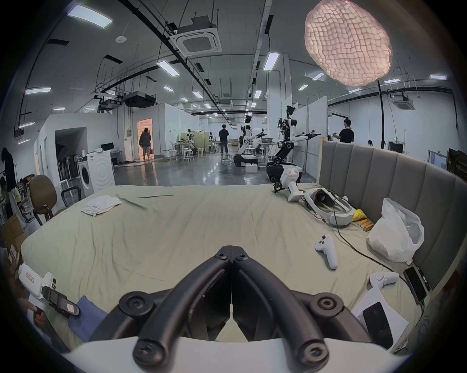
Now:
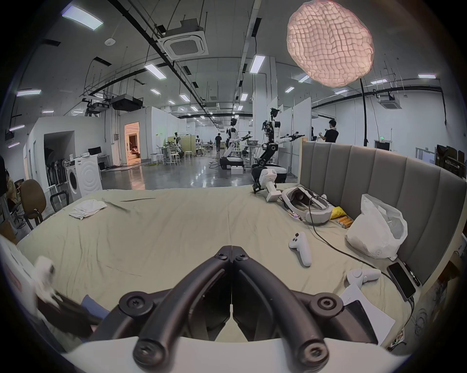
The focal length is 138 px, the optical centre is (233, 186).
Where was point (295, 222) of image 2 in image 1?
[318, 224]
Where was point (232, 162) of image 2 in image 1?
[246, 159]
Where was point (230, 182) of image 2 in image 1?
[244, 180]
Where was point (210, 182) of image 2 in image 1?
[223, 180]
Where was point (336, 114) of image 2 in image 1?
[350, 113]
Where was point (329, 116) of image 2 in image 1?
[343, 115]
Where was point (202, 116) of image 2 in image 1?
[215, 113]
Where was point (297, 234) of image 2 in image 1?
[324, 237]
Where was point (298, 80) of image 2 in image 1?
[312, 78]
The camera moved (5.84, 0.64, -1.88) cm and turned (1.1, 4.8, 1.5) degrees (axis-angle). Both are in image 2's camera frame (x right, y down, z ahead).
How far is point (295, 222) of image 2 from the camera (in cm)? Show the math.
Same point in image 1: (318, 224)
Lens distortion: too large to triangulate
Estimated depth ≈ 55.0 cm
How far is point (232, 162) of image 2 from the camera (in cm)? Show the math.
Same point in image 1: (246, 159)
Lens distortion: small
Without the rotation = (246, 159) rotated by (-1.1, -4.8, -1.5) degrees = (234, 162)
Disparity in x = 234 − 232 = 2 px, too small to triangulate
Estimated depth ≈ 385.1 cm
